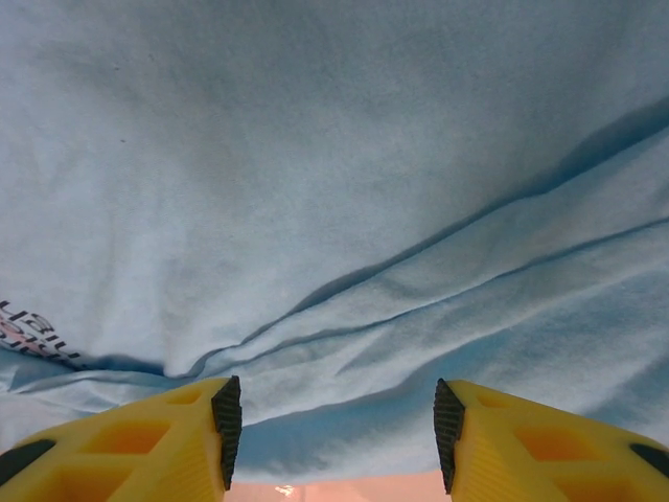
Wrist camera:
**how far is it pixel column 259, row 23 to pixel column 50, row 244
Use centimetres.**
Around 12.9 cm

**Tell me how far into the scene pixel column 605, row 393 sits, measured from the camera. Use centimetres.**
Around 13.0 cm

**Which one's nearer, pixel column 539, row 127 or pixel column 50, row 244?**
Pixel column 539, row 127

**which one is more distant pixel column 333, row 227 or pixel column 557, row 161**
Pixel column 333, row 227

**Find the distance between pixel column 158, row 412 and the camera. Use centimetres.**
Around 7.2 cm

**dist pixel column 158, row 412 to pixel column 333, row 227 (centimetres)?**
Around 6.3 cm

